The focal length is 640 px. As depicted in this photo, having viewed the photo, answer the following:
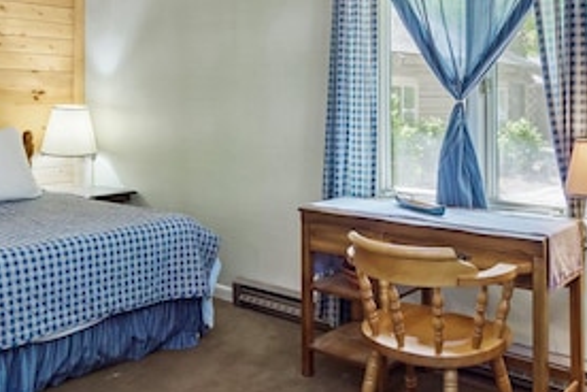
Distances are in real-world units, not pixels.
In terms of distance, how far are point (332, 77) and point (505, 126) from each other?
36.1 inches

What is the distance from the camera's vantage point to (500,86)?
2.91 m

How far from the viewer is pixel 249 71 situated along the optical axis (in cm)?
391

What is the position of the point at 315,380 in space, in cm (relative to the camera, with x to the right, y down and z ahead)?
(10, 82, 296)

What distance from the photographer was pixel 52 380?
2895 mm

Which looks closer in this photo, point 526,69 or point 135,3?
point 526,69

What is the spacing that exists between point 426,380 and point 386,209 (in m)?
0.80

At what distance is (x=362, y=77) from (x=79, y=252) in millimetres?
1612

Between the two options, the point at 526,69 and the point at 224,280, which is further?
the point at 224,280

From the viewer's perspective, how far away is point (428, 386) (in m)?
2.87

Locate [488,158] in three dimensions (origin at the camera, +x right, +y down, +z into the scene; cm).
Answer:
(91, -18, 297)

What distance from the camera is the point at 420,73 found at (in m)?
3.25

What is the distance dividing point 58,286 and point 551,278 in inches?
78.4

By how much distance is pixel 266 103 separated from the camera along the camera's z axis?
3.84m

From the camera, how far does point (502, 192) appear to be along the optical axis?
2.95 meters

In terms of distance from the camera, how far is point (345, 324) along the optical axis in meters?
3.13

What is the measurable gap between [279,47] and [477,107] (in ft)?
4.27

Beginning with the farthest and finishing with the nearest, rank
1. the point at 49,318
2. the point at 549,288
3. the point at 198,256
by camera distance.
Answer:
the point at 198,256 → the point at 49,318 → the point at 549,288

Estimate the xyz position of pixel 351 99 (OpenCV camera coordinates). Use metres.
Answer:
(0.31, -0.51, 3.27)

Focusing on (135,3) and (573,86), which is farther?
(135,3)

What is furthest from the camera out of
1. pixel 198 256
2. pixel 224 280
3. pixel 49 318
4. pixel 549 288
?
pixel 224 280

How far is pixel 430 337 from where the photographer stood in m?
2.28

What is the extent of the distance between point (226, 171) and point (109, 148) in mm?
1280
